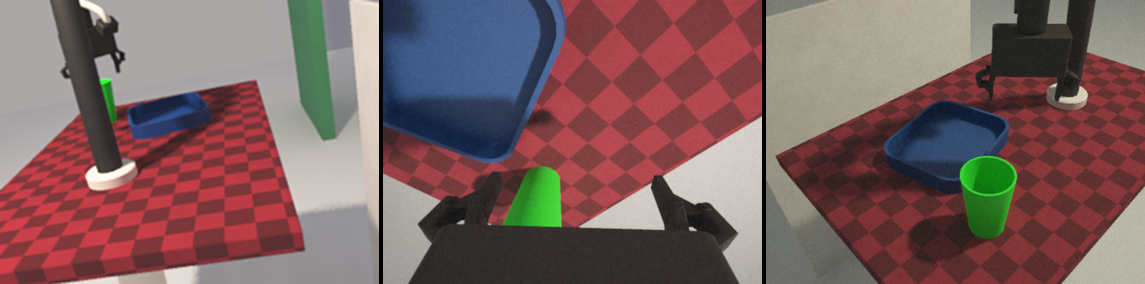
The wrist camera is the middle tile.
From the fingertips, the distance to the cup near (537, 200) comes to 5.5 inches.
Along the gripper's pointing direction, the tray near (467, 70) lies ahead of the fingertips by 5.4 inches.
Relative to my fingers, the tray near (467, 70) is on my left.
